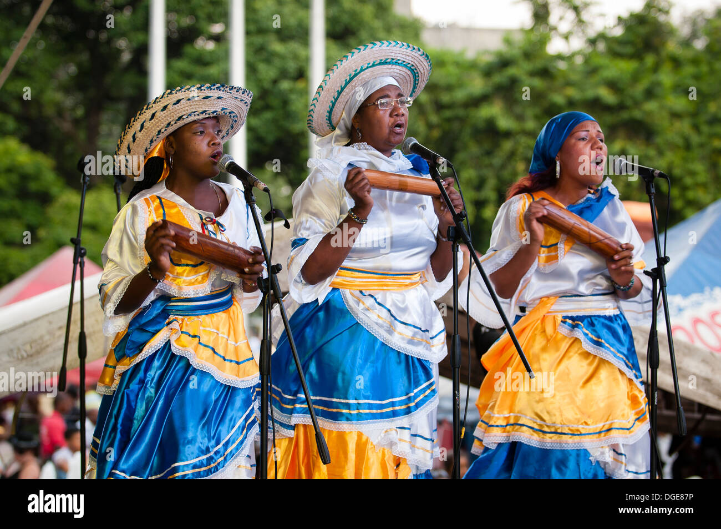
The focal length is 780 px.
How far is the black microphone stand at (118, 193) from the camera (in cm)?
403.5
